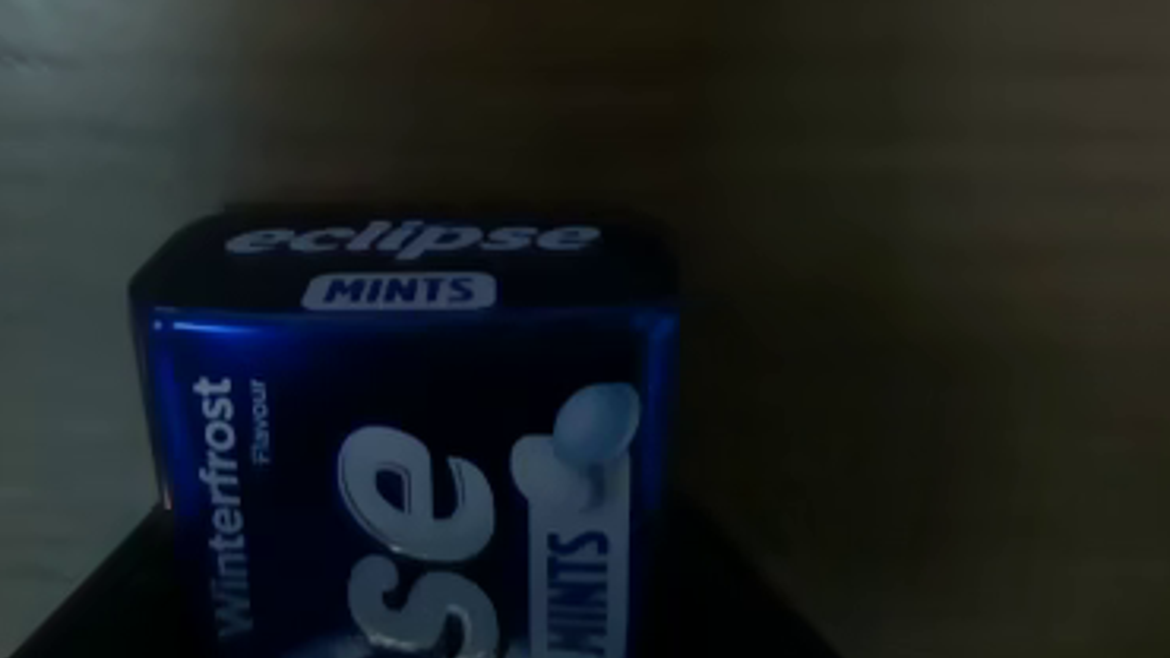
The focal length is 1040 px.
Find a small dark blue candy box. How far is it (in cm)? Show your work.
Pixel: (409, 359)
Opposite edges: (162, 472), (662, 472)
Size in pixels = 662 - 162 = 500 px
Physical size ≈ 3.5 cm
Distance = focal length × physical size / size in pixels = 1040 × 3.5 / 500 = 7.3 cm
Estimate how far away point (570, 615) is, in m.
0.074
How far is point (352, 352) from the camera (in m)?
0.069
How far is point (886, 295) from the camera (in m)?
0.097
